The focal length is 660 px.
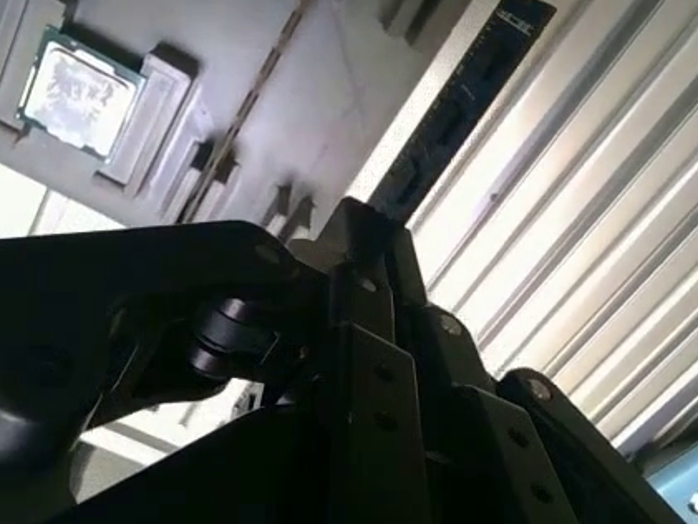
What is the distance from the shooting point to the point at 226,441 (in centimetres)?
7.9

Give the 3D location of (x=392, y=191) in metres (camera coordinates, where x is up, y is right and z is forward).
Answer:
(0.016, 0.010, 0.150)

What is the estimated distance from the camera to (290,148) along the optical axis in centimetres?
25.4

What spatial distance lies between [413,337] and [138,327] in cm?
5.0

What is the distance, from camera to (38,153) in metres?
0.251

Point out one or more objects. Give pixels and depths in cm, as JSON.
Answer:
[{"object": "ram", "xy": [455, 118], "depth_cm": 13.9}]

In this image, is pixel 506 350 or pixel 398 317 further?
pixel 506 350

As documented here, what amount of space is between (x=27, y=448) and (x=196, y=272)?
3.8 centimetres

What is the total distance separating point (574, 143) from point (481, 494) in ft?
0.695

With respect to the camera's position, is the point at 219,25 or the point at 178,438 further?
the point at 178,438

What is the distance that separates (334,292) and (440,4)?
141 millimetres

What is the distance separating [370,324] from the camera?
109 mm

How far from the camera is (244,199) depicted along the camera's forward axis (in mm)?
263

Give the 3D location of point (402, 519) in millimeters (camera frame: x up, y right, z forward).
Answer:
(-27, 6, 68)

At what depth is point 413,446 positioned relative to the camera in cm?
8.0

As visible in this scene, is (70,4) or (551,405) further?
(70,4)

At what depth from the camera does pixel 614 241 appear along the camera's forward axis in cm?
28.6

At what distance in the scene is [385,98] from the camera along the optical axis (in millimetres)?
247
